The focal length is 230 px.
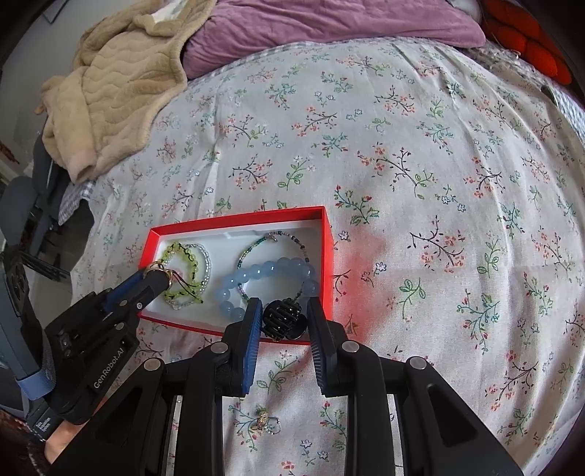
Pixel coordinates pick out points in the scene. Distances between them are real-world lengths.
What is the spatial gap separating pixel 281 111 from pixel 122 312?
0.298m

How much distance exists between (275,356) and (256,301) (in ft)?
0.274

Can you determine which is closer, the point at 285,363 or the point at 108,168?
the point at 285,363

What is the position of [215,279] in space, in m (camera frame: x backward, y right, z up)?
(-0.182, -0.060, -0.027)

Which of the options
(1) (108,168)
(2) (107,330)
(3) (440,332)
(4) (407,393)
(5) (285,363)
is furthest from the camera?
(1) (108,168)

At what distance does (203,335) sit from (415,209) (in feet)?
0.772

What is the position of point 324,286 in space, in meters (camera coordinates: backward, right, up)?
(-0.132, 0.023, -0.023)

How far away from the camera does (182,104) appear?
0.356 metres

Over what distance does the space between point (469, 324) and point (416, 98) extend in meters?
0.270

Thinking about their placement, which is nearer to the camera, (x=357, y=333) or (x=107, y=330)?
(x=107, y=330)

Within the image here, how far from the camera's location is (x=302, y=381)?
0.517ft

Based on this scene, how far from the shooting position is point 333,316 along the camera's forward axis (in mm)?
176

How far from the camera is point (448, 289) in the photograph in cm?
14.3

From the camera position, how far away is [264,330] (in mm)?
118

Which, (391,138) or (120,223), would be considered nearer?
(391,138)

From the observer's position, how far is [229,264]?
183 mm

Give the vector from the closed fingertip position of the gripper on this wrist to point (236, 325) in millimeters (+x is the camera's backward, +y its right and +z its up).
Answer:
(33, -24, 1)

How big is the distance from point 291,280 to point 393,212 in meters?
0.111

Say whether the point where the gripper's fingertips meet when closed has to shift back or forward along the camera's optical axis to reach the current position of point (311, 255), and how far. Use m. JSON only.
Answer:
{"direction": "forward", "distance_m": 0.027}

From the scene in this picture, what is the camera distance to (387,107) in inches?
8.84

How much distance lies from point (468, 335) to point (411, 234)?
0.330 feet

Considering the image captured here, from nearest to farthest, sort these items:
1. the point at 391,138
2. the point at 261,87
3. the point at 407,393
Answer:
the point at 407,393
the point at 391,138
the point at 261,87

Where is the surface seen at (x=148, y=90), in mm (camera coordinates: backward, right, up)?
(-412, -373, 423)

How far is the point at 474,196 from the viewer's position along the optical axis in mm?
159

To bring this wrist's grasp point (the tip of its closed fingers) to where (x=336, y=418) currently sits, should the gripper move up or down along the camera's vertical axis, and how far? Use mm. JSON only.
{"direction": "down", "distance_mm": 97}

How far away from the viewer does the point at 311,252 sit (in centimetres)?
15.7

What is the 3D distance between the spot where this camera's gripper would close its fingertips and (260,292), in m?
0.041
